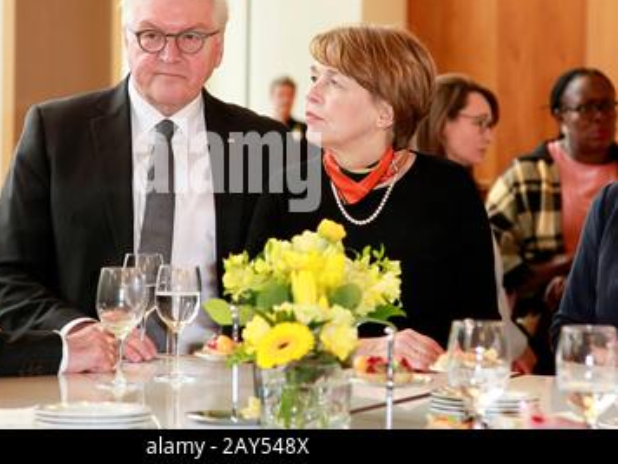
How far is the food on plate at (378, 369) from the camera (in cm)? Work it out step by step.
Edge pixels: (353, 366), (413, 376)
Real size ≈ 12.6 cm
Apparent size = √((413 - 353)² + (376 - 366)²) = 61 px
Focal length ≈ 1570 px
Distance = focal length × real size / apparent size = 1570 × 12.6 / 61 = 324.3 cm
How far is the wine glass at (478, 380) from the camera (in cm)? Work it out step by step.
Edge pixels: (478, 320), (478, 428)
Real size ≈ 17.7 cm
Apparent size = 428 - 320 = 108 px
Distance = focal length × real size / apparent size = 1570 × 17.7 / 108 = 257.3 cm
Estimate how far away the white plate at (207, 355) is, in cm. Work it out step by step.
Edge pixels: (193, 353), (226, 359)
Real size ≈ 7.6 cm
Apparent size = √((226 - 193)² + (359 - 353)²) = 34 px
Distance = focal length × real size / apparent size = 1570 × 7.6 / 34 = 350.9 cm
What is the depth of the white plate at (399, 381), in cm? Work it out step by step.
Edge pixels: (352, 382), (432, 379)
Real size ≈ 16.3 cm
Apparent size = √((432 - 352)² + (382 - 379)²) = 80 px
Distance = focal length × real size / apparent size = 1570 × 16.3 / 80 = 319.9 cm
